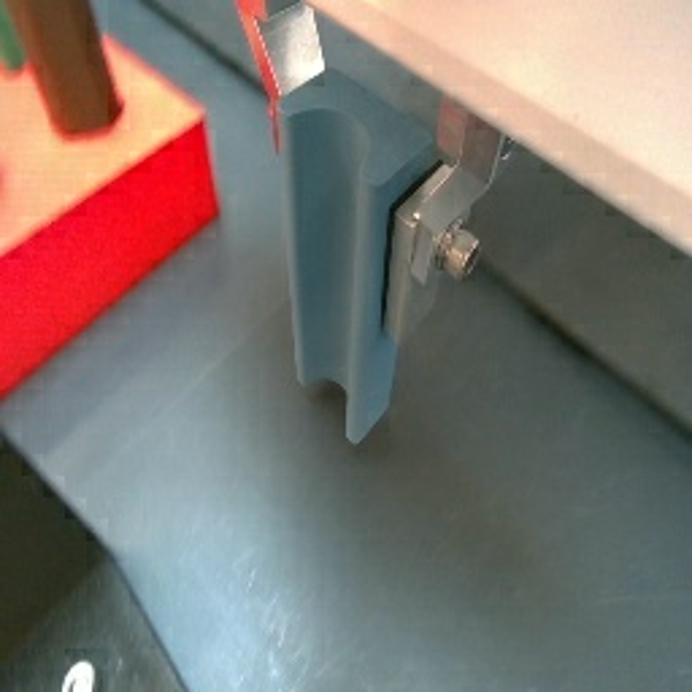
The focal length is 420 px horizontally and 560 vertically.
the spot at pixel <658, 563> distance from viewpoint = 6.7 inches
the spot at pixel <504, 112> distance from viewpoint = 2.7 inches
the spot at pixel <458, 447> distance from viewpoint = 7.6 inches
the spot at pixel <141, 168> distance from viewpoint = 8.0 inches
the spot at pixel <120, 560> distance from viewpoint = 6.4 inches
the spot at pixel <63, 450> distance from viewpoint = 7.2 inches
